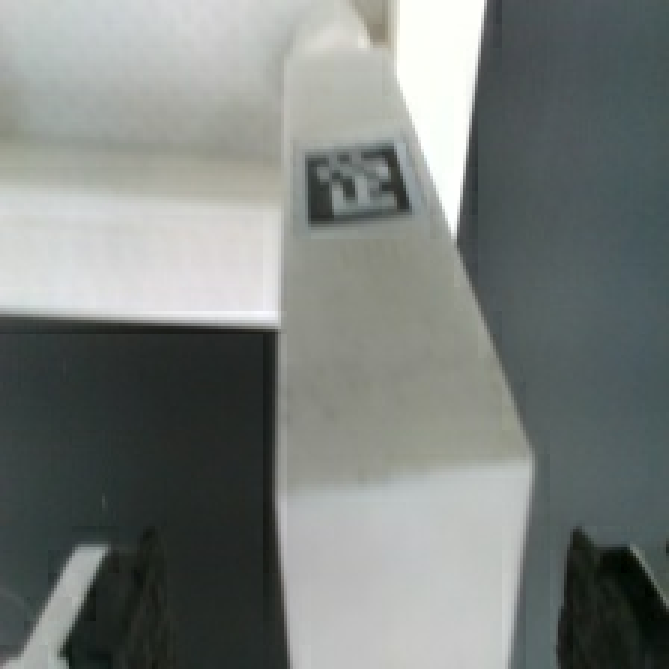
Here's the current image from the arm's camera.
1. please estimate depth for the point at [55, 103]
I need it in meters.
Approx. 0.178 meters
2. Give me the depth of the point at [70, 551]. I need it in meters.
Approx. 0.254 meters
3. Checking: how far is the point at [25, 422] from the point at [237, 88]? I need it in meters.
Approx. 0.144 meters
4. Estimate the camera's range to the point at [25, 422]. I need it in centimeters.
Approx. 22.8 centimeters
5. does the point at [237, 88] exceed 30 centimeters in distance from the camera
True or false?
False
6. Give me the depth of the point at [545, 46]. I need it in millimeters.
Approx. 185 millimeters
